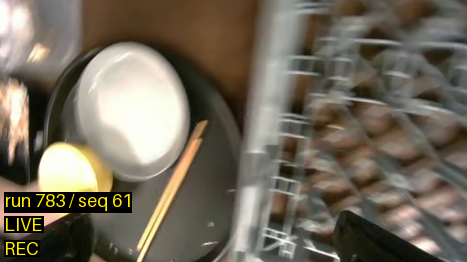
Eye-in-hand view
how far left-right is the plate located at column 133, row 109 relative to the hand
0.119m to the left.
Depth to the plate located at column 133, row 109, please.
0.373m.
